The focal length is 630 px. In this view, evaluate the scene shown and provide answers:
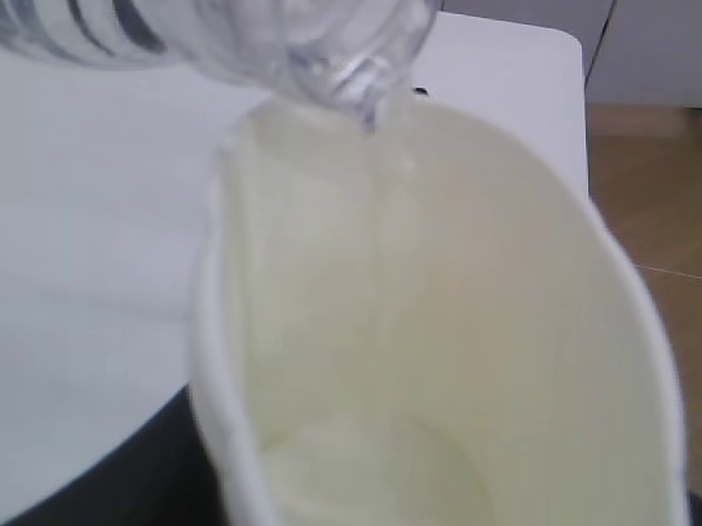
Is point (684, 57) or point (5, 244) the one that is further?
point (684, 57)

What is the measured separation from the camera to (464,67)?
56.6cm

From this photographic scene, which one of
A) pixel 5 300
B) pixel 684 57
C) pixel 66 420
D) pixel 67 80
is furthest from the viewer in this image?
pixel 684 57

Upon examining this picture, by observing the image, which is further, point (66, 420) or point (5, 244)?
point (5, 244)

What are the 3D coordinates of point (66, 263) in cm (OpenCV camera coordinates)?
(-16.9, 0.0, 38.3)

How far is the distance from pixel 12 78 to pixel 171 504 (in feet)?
1.757

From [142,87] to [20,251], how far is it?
0.189 m

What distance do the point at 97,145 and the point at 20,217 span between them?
8.3 cm

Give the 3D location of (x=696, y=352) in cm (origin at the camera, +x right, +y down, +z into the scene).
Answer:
(71.2, 18.3, 132.5)

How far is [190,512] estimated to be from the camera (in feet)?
0.273

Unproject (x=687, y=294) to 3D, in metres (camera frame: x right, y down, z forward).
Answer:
(0.752, 0.069, 1.433)

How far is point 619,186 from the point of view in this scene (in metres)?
1.681

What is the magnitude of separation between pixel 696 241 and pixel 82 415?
62.01 inches

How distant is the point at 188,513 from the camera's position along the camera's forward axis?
8.3cm

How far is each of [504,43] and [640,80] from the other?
1416 mm

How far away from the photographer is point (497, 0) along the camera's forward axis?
1.615m

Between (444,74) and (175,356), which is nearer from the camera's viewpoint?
(175,356)

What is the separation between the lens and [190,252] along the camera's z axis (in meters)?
0.393

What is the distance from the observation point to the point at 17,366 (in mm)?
333

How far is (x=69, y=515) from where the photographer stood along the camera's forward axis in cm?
7.3

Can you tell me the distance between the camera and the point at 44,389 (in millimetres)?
325

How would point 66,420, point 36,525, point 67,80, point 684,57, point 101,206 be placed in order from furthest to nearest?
point 684,57 > point 67,80 > point 101,206 > point 66,420 > point 36,525

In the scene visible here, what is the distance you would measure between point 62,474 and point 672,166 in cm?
181.1
